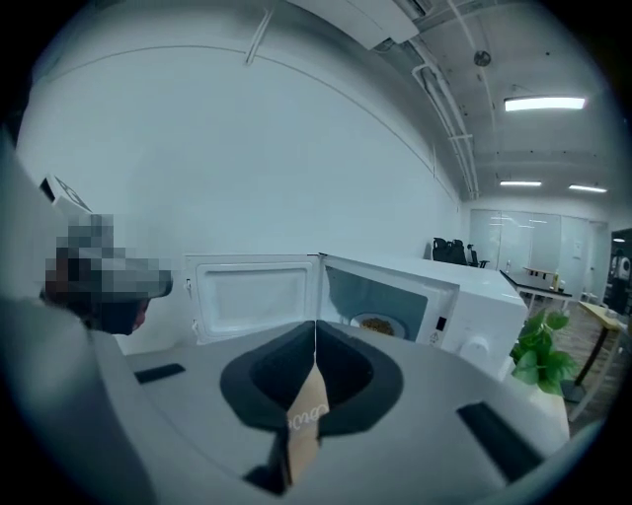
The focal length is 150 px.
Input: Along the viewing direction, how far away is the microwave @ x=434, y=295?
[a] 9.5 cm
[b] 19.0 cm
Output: [b]
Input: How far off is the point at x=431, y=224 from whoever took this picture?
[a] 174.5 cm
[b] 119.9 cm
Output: [a]
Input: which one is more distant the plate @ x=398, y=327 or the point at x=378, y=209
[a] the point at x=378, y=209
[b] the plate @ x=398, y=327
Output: [a]
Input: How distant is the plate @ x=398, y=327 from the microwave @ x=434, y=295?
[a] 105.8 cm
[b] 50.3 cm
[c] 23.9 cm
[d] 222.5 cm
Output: [c]
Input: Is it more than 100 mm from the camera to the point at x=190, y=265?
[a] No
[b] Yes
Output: [b]
